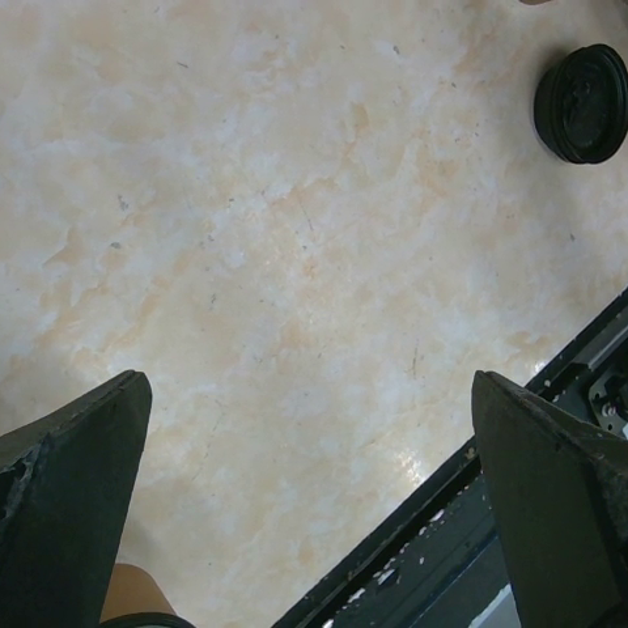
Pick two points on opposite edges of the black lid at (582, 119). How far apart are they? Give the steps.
Real size ≈ 8.9 cm
Edges: (582, 49), (582, 162)
Size in pixels = 162 - 49 = 113 px
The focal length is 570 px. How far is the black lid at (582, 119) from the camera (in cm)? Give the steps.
Depth = focal length × real size / size in pixels = 570 × 8.9 / 113 = 44.9 cm
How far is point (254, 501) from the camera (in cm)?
40.1
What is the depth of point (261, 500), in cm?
40.3
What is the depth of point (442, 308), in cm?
45.3
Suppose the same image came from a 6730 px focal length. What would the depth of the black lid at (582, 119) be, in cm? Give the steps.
Depth = focal length × real size / size in pixels = 6730 × 8.9 / 113 = 530.1 cm
